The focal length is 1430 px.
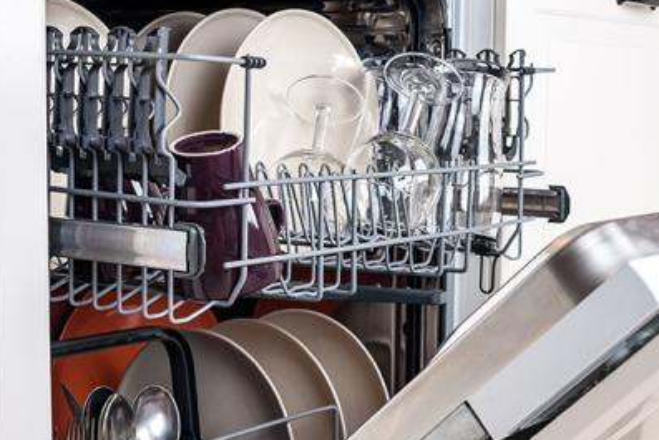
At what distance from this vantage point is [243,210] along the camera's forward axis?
980 mm

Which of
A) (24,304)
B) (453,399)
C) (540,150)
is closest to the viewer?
(453,399)

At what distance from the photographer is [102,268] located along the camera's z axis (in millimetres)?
1057

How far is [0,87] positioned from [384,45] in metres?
0.68

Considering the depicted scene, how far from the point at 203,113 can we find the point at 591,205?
619 millimetres

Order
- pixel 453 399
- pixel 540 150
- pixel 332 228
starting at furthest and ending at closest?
pixel 540 150 > pixel 332 228 > pixel 453 399

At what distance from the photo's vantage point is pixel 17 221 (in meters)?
0.94

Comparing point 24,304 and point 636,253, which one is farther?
point 24,304

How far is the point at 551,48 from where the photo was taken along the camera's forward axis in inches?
64.0

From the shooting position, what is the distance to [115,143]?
0.98 m

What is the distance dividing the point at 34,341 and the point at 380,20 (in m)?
0.69

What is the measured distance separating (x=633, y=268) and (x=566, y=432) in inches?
3.5

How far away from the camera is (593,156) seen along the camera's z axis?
1.76 meters

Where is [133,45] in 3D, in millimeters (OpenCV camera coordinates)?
(-135, -120, 989)

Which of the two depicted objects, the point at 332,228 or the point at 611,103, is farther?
the point at 611,103

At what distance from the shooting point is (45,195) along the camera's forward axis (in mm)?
959

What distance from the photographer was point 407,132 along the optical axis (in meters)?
1.34

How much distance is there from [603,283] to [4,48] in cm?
45

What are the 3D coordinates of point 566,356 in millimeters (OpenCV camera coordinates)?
(107, 62, 643)

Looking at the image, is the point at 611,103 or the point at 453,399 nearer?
the point at 453,399

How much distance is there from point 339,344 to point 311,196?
1.28 ft

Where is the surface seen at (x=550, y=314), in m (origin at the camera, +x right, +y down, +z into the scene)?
(0.11, 0.05, 0.69)

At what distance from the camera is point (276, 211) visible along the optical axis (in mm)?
1112
